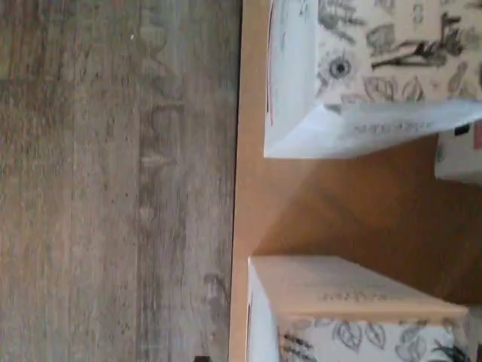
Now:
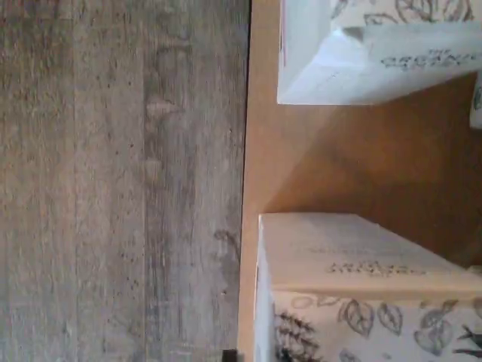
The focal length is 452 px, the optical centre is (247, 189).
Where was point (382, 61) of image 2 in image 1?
[356, 128]
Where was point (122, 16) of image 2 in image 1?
[120, 79]
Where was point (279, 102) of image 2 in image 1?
[265, 155]
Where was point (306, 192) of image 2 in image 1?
[291, 237]
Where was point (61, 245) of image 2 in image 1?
[55, 291]
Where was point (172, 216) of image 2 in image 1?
[164, 261]
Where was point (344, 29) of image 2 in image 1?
[326, 105]
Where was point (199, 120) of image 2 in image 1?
[190, 171]
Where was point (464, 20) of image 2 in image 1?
[418, 100]
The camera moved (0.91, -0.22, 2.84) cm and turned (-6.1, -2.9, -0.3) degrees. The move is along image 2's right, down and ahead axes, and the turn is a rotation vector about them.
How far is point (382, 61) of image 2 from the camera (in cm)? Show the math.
Match in image 1: (356, 128)
Lens distortion: small
With the camera's turn undone = (356, 128) rotated by (6.1, 2.9, 0.3) degrees = (384, 78)
Disparity in y = 78 - 61 = 17 px
Pixels from centre = 78 - 189 = -111 px
Depth = (focal length * move down - pixels from centre * move ahead) / disparity = (452 * (-0.22) - (-111) * 2.84) / 17 = (-99.44 - (-315.24)) / 17 = 215.8 / 17 = 12.7 cm
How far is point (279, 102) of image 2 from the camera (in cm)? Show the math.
Match in image 1: (265, 155)
Lens distortion: small
With the camera's turn undone = (265, 155) rotated by (6.1, 2.9, 0.3) degrees = (289, 106)
Disparity in x = 289 - 279 = 10 px
Pixels from centre = 289 - 247 = 42 px
Depth = (focal length * move right - pixels from centre * move ahead) / disparity = (452 * 0.91 - 42 * 2.84) / 10 = (411.32 - 119.28) / 10 = 292.04 / 10 = 29.2 cm
